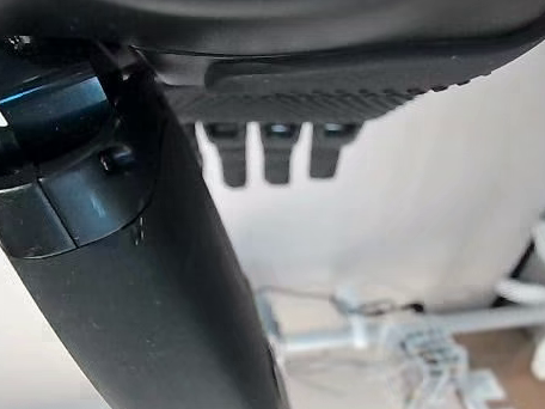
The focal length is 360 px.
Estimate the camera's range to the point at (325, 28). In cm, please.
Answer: 6 centimeters
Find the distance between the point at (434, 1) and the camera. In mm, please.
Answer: 56 millimeters
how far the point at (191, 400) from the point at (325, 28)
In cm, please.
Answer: 8 centimeters
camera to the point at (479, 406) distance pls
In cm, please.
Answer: 109 centimeters
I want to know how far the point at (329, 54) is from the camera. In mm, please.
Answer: 65 millimeters
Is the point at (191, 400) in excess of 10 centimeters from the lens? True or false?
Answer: false
